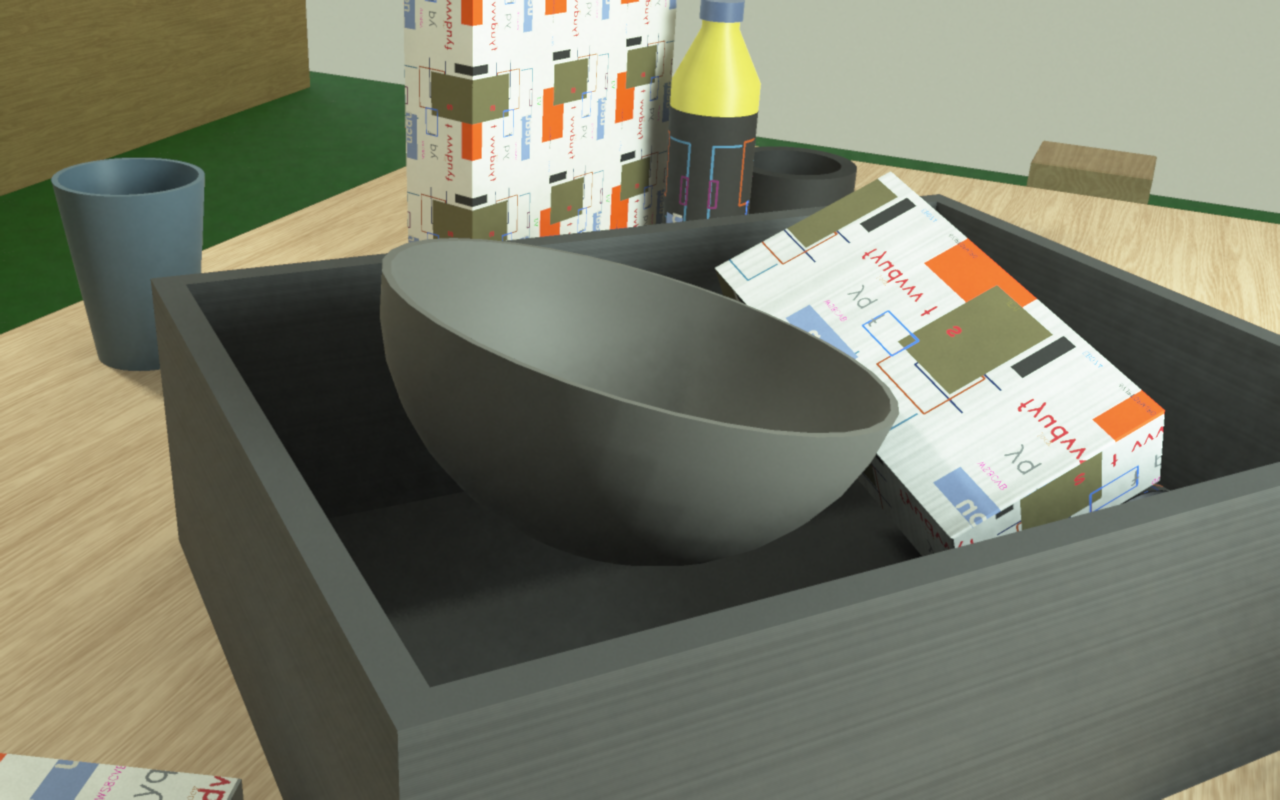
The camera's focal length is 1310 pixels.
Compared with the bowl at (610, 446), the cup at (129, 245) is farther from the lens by 12 inches.
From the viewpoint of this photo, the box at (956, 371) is 19 inches away.
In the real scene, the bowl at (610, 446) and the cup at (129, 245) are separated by 16 inches, point to point.
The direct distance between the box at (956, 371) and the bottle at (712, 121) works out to 17 inches.
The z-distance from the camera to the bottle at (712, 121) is 35 inches.
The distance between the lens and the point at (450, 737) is 11 inches.
